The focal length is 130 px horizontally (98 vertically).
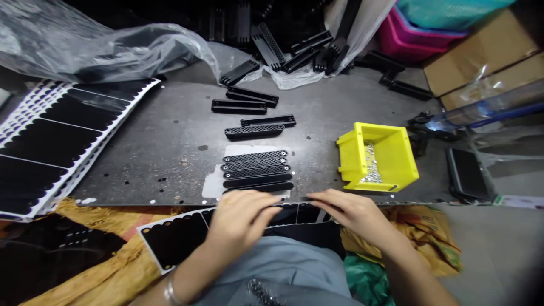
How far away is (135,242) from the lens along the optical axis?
27.3 centimetres

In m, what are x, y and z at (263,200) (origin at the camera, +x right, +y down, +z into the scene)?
(-0.004, 0.086, 0.188)

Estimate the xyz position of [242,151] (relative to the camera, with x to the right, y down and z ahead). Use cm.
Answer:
(-5.7, -0.9, 31.2)

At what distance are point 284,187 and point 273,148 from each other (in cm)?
12.1

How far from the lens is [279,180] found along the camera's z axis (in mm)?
268

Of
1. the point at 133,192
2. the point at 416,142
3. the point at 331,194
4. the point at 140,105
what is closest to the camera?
the point at 331,194

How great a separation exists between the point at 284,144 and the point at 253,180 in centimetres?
13.8

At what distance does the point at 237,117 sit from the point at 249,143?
0.322 feet

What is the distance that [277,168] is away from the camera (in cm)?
27.3

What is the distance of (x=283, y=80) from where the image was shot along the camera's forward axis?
38.7 cm

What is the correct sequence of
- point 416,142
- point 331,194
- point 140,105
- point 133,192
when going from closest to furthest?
1. point 331,194
2. point 133,192
3. point 140,105
4. point 416,142

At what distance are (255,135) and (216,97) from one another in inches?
6.81

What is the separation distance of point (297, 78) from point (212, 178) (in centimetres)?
42.8

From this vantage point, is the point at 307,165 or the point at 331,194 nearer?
the point at 331,194

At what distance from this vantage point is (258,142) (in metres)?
0.324

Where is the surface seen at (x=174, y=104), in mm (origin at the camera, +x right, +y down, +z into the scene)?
(-227, -161, 331)

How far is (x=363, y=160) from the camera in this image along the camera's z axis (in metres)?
0.254

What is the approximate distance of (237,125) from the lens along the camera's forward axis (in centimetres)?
33.6

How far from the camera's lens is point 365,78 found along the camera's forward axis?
1.439 ft

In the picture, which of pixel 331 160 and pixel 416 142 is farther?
pixel 416 142

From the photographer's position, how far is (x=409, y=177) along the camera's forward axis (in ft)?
0.855

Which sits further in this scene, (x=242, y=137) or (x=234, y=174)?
(x=242, y=137)

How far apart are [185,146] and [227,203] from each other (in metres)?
0.205
